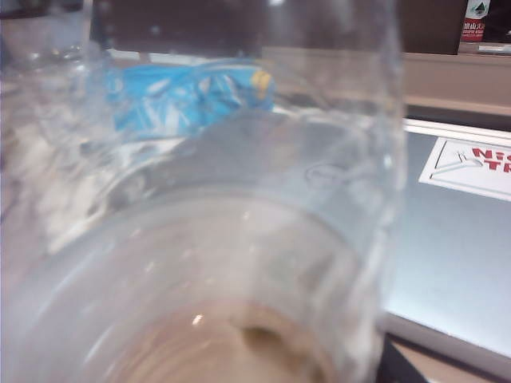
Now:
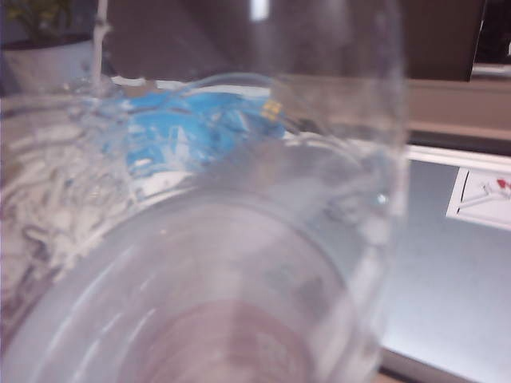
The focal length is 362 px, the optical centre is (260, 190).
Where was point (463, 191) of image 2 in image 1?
[438, 158]
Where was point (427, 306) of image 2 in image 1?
[390, 258]
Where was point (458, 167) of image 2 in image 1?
[436, 137]
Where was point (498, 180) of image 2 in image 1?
[473, 149]
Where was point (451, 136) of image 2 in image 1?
[436, 110]
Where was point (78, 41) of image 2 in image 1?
[70, 11]
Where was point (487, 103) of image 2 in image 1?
[472, 77]
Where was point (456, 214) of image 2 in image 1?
[428, 179]
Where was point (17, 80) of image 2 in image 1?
[9, 50]
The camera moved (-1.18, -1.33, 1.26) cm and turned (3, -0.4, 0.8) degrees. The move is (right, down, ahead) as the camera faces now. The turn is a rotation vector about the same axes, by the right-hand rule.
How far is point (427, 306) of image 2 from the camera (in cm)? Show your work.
Same point in image 1: (390, 258)
Lens distortion: small
With the camera's turn undone = (390, 258) rotated by (-3, 0.4, -0.8) degrees = (395, 276)
Parallax in x = 395 − 427 = -32 px
Pixels from centre = 395 − 260 = 135 px
Depth = (focal length × move right − pixels from centre × move ahead) ÷ parallax = (362 × (-1.18) − 135 × 1.26) ÷ (-32) = (-427.16 − 170.1) ÷ (-32) = -597.26 ÷ (-32) = 18.7 cm
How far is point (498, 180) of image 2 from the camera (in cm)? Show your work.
Same point in image 1: (473, 149)
Lens distortion: small
With the camera's turn undone = (473, 149) rotated by (-3, 0.4, -0.8) degrees = (475, 165)
Parallax in x = 475 − 498 = -23 px
Pixels from centre = 475 − 260 = 215 px
Depth = (focal length × move right − pixels from centre × move ahead) ÷ parallax = (362 × (-1.18) − 215 × 1.26) ÷ (-23) = (-427.16 − 270.9) ÷ (-23) = -698.06 ÷ (-23) = 30.4 cm
